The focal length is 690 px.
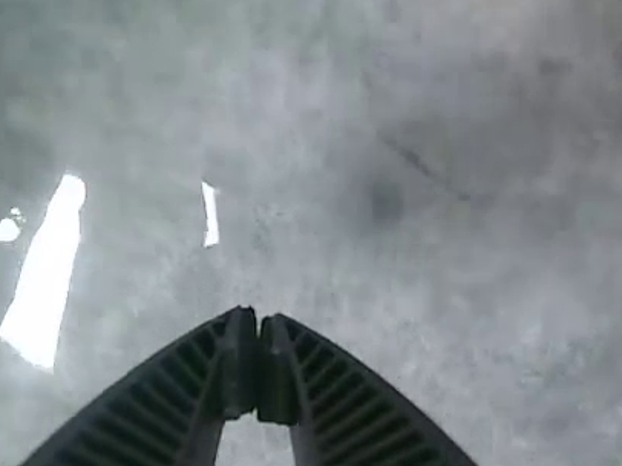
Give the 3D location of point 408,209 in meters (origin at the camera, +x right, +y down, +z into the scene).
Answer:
(0.022, -0.005, 0.156)

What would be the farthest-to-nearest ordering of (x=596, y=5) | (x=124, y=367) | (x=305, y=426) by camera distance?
(x=124, y=367), (x=596, y=5), (x=305, y=426)

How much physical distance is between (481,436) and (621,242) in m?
0.06

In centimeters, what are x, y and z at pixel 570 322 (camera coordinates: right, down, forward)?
(6.0, 2.1, 16.1)

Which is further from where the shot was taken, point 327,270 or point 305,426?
point 327,270

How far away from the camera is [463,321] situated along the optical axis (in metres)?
0.16

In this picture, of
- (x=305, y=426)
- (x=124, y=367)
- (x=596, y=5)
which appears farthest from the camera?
(x=124, y=367)

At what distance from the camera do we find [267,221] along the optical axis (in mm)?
158

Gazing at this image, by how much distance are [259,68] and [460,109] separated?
45 mm

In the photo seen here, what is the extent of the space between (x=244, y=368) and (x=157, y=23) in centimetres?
7.7

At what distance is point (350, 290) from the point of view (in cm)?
16.1

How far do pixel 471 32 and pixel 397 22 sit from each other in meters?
0.02

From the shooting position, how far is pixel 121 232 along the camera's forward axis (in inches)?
6.26

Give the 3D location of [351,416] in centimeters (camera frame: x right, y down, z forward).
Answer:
(0.6, 2.7, 10.3)

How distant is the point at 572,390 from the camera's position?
0.543 ft

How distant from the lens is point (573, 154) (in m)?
0.15

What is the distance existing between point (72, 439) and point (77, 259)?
0.07m

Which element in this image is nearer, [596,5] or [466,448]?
[596,5]

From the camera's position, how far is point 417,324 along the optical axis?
162 millimetres

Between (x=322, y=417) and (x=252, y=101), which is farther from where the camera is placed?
(x=252, y=101)

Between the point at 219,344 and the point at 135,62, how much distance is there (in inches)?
2.68

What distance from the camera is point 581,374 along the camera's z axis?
0.17m

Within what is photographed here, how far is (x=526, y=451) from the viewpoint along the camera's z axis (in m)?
0.17
